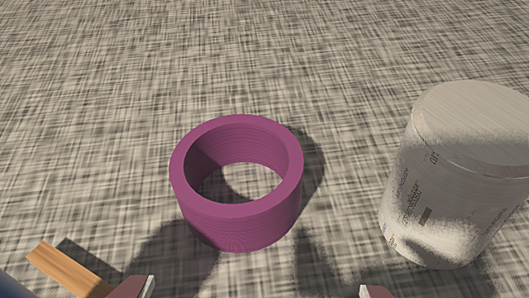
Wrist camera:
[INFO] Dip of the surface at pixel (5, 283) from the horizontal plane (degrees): 90 degrees
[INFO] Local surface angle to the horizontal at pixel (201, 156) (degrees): 90 degrees
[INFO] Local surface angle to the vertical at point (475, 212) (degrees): 0 degrees
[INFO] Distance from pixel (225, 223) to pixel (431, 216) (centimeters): 12.5 centimetres
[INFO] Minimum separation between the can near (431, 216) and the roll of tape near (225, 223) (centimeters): 5.9 centimetres
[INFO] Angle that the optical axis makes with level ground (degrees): 48 degrees
